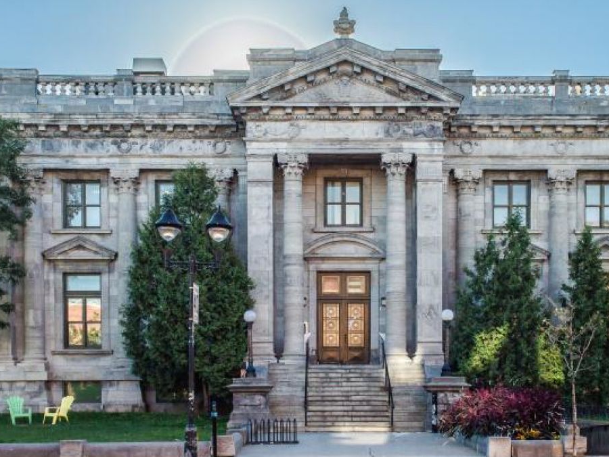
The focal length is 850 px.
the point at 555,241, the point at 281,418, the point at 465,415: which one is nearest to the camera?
the point at 465,415

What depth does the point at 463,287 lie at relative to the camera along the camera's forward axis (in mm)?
29497

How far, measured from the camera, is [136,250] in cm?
2772

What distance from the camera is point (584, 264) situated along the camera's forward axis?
2757 cm

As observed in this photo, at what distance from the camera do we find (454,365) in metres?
27.2

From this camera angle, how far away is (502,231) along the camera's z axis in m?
29.8

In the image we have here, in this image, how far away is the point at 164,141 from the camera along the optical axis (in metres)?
29.9

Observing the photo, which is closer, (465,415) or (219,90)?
(465,415)

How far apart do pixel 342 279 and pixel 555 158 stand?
28.3ft

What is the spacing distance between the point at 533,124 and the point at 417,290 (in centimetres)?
716

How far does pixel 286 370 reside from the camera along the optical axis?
27.1 metres

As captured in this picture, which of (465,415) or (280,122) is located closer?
(465,415)

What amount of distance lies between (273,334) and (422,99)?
30.6ft

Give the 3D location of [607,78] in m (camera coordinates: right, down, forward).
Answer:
(10.76, -5.31, 29.91)

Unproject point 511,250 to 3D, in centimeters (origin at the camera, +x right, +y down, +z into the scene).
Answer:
(656, 71, 2676)

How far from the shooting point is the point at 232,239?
2940 cm

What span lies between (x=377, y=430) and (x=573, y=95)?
554 inches

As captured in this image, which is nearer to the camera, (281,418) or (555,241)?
(281,418)

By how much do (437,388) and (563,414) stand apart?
11.9 ft

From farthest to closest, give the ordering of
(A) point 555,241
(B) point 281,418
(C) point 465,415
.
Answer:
(A) point 555,241 → (B) point 281,418 → (C) point 465,415

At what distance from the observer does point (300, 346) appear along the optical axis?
1094 inches

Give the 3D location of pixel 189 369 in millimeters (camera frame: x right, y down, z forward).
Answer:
(-2125, 2611, 15904)

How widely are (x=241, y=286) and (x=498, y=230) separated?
30.9 feet
